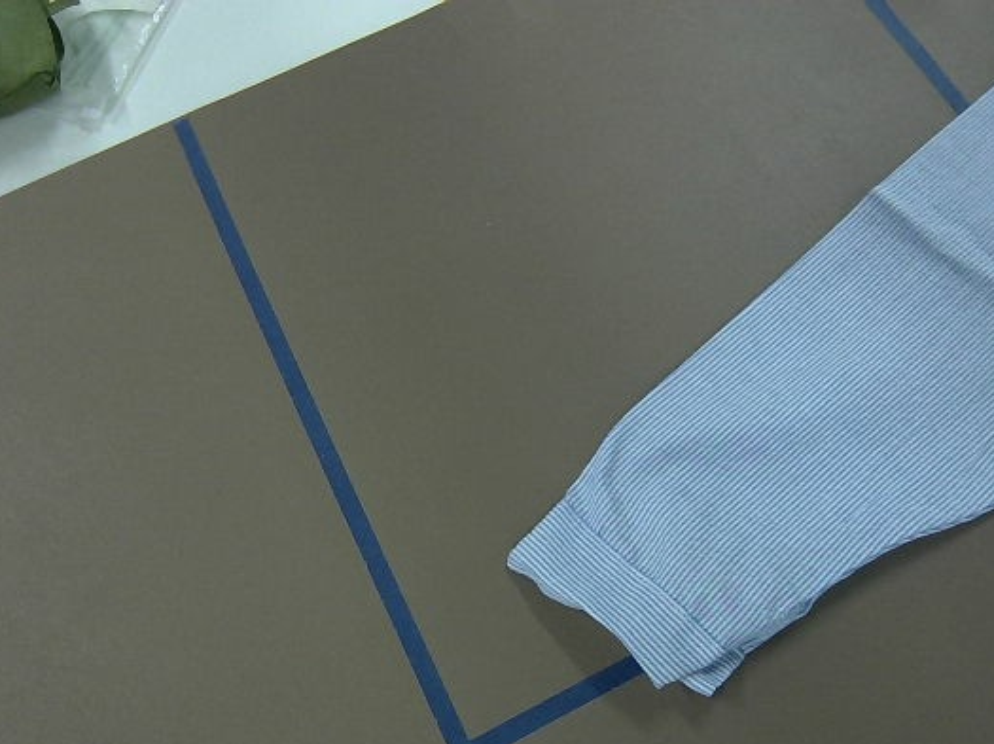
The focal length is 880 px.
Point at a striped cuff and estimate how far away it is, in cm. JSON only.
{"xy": [576, 568], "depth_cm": 41.7}
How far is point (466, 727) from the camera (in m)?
0.41
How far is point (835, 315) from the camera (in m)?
0.46
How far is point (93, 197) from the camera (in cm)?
50.3
